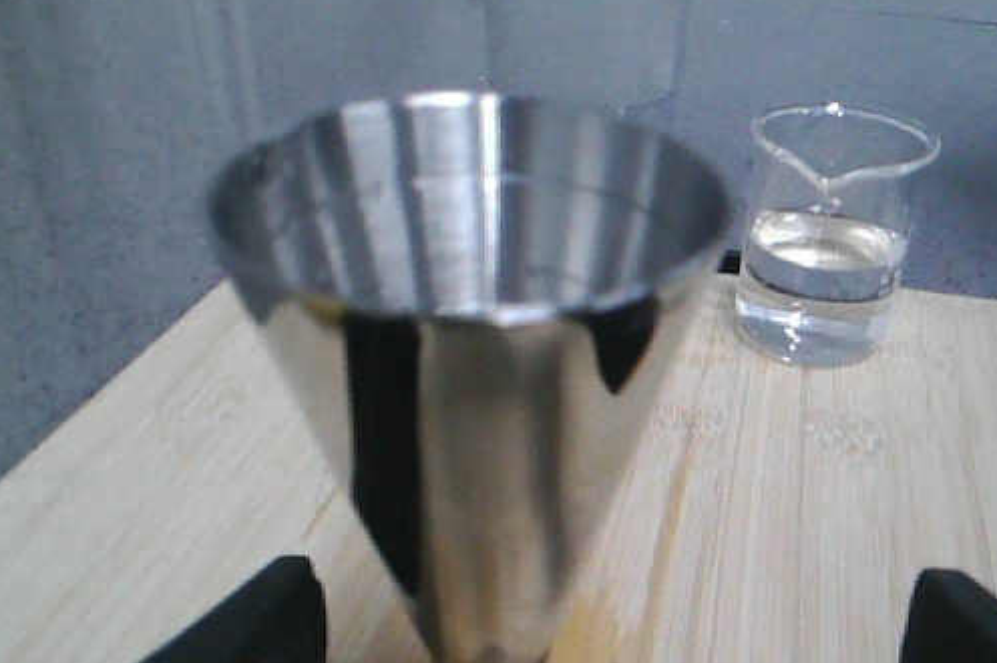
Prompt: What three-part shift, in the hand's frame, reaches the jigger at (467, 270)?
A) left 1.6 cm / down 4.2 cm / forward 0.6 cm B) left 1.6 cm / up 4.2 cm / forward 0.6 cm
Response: B

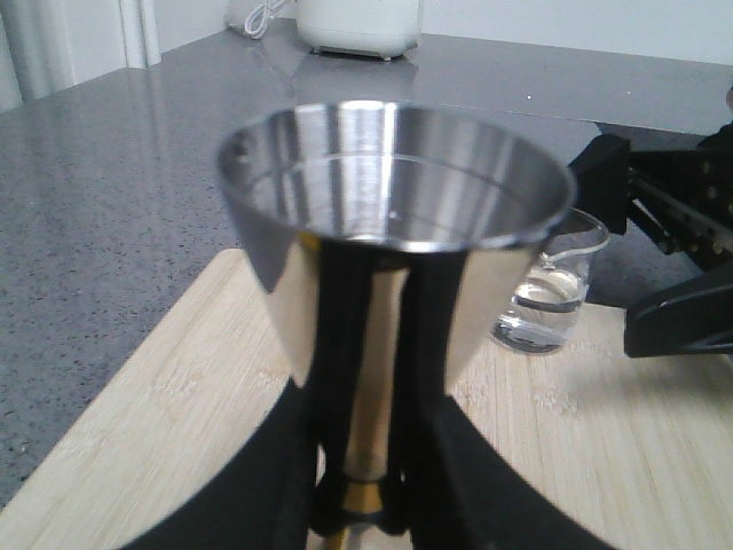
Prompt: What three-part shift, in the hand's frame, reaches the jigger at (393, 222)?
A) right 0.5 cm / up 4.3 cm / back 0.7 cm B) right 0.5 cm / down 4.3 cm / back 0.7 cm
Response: A

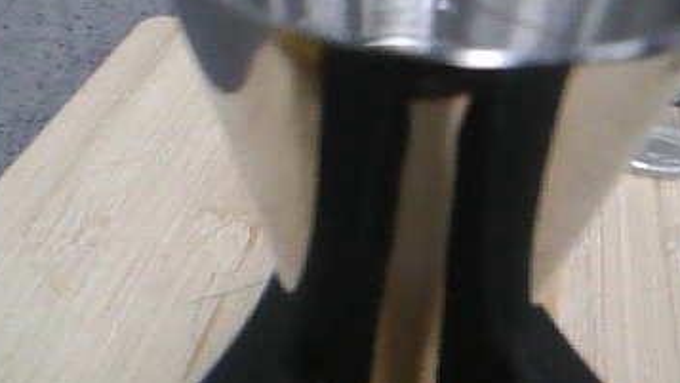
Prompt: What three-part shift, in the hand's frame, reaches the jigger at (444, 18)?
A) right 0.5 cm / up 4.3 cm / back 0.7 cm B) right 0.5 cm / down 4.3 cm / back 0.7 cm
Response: A

